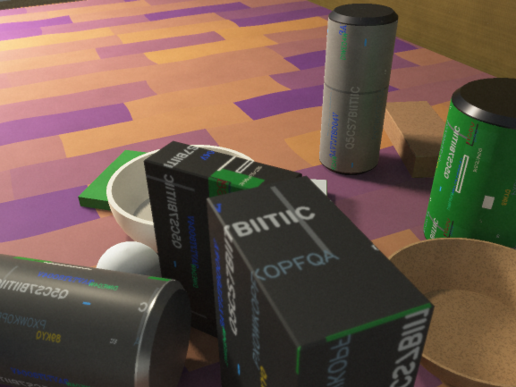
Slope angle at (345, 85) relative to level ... 90°
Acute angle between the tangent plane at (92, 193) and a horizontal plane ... 1°
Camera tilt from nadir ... 58°
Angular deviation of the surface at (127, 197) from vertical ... 22°
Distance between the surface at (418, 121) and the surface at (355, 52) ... 5.3 inches
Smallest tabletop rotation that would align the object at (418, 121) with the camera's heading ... 2°
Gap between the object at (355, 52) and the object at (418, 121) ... 0.9 inches
